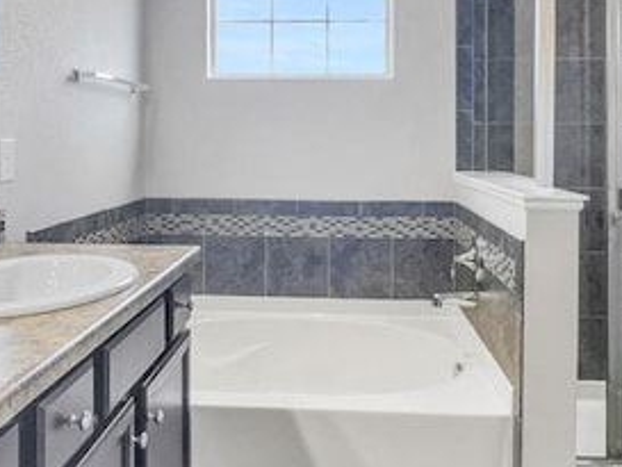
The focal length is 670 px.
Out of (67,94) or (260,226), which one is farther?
(260,226)

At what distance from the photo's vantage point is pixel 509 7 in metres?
2.78

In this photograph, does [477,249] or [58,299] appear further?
[477,249]

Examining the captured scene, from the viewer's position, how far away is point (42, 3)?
2.11 metres

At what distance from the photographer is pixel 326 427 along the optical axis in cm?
210

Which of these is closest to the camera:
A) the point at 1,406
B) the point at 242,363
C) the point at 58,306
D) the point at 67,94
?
the point at 1,406

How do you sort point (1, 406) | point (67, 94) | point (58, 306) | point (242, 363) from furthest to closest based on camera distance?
1. point (242, 363)
2. point (67, 94)
3. point (58, 306)
4. point (1, 406)

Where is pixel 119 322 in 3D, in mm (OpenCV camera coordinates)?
(-348, 158, 1238)

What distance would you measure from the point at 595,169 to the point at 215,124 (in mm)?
1722

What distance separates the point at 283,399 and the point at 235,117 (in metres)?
1.53

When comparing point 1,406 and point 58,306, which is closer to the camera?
point 1,406

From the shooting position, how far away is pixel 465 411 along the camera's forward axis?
81.8 inches

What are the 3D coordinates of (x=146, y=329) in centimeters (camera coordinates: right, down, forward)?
(-34, 20, 142)

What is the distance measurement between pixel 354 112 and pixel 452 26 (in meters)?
0.62

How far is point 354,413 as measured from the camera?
82.0 inches

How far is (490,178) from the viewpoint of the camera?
8.75 ft

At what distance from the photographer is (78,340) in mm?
1030

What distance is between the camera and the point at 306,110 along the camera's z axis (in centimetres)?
316

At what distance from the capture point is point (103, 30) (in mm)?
2649

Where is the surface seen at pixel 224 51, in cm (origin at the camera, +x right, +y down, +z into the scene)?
(-42, -90, 322)

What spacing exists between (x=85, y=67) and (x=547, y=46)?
1745 millimetres

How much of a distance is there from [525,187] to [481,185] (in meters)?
0.31

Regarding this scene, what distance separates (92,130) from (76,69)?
270mm
